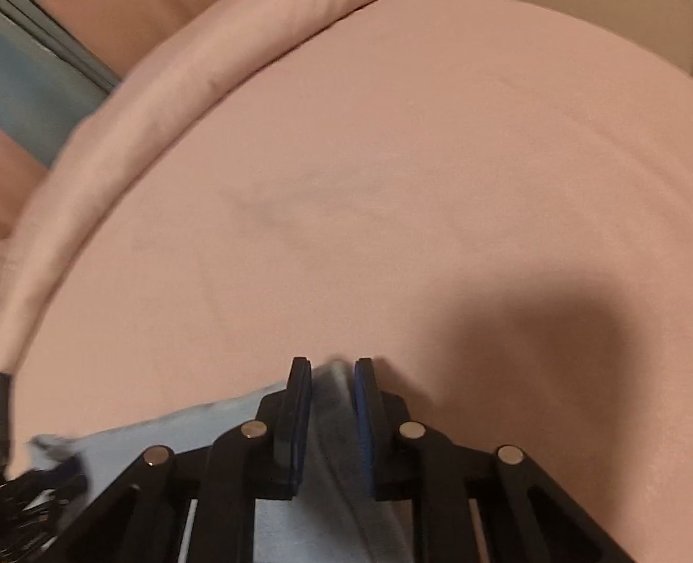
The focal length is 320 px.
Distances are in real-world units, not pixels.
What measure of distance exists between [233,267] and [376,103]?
14.3 cm

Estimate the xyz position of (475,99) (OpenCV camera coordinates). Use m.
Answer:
(0.081, -0.112, 0.166)

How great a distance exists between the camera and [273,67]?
1.039 ft

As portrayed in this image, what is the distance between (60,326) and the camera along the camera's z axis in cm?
32.2

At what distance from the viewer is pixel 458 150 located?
15.1cm

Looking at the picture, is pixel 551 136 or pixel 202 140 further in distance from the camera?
pixel 202 140

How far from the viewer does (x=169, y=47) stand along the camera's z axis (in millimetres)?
595

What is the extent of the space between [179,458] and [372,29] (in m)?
0.379

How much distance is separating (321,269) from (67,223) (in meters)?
0.480

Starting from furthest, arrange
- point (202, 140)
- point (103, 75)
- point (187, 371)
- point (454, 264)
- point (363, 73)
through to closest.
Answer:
point (103, 75)
point (202, 140)
point (363, 73)
point (187, 371)
point (454, 264)

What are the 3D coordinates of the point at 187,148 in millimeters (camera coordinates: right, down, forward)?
(-174, -148, 305)

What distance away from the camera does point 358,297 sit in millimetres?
133

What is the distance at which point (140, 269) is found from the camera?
25.2cm

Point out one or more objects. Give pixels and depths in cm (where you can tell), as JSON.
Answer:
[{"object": "pants", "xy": [329, 469], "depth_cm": 10.3}, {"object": "blue window strip", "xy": [20, 81]}]

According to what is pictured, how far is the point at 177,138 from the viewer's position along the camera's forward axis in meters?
0.351

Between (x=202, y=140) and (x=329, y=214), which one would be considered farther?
(x=202, y=140)

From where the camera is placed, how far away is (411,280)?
0.129 m

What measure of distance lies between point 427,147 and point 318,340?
11.4 cm
